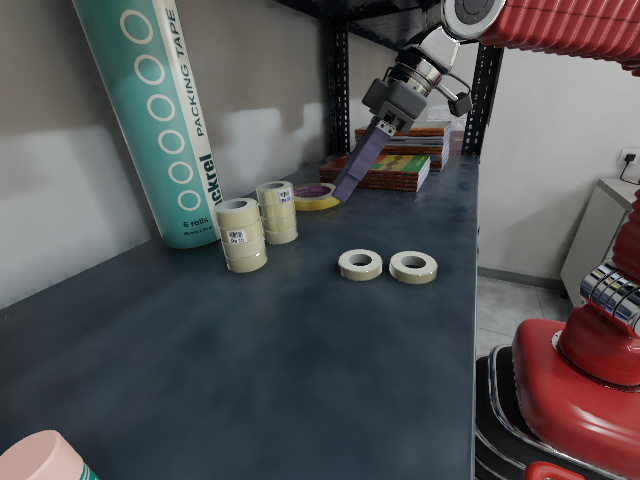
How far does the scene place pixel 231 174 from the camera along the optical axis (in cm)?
59.8

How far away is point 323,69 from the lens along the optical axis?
0.874 metres

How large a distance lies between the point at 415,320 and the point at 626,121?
2.233 metres

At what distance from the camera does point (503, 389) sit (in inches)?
30.00

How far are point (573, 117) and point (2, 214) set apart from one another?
2408 mm

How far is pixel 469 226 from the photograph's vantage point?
1.302ft

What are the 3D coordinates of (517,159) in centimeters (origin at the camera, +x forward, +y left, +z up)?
(184.9, -134.0, 54.6)

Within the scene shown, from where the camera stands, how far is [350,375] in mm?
199

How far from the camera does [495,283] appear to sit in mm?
2214

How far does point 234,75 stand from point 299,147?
28.9 centimetres

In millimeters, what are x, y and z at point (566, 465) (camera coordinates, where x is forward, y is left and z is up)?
(646, -584, -534)

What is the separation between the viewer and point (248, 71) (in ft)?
1.951

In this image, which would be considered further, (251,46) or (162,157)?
(251,46)

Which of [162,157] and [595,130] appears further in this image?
[595,130]

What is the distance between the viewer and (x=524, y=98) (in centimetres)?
169.8

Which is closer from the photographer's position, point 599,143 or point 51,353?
point 51,353

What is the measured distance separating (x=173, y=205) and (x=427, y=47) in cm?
38.1

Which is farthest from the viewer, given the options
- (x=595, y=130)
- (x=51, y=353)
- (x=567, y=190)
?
(x=567, y=190)

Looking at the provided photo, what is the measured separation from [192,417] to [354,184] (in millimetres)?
340

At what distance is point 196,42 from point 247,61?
13.1 centimetres

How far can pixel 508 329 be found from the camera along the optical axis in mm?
1791

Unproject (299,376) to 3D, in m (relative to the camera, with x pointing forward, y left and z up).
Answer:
(0.201, 0.015, -0.101)

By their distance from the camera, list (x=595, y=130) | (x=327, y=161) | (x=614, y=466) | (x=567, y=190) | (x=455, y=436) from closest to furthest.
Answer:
(x=455, y=436), (x=614, y=466), (x=327, y=161), (x=595, y=130), (x=567, y=190)
